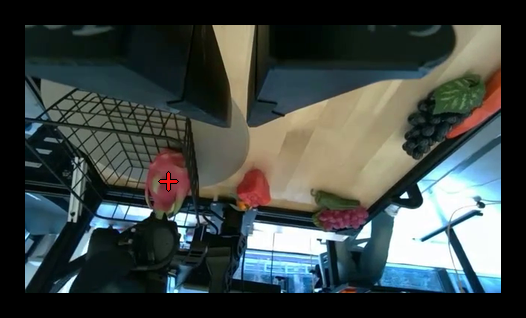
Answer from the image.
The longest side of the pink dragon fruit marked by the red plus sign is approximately 13.1 cm.
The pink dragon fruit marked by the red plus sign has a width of 8.2 cm.
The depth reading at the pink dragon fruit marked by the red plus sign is 45.2 cm.
